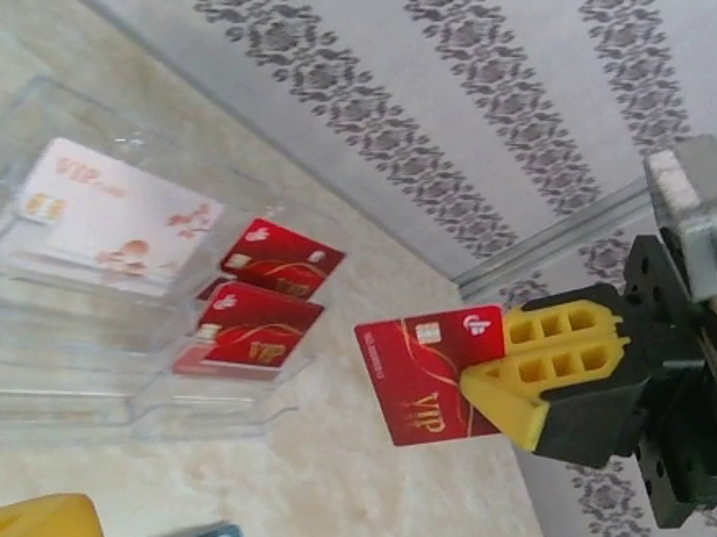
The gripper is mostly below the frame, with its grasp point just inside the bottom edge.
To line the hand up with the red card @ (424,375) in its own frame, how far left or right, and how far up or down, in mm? It's 1 mm right and 66 mm down in the gripper's frame.
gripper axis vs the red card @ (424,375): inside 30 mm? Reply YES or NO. NO
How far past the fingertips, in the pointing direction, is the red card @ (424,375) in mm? About 144 mm along the axis.
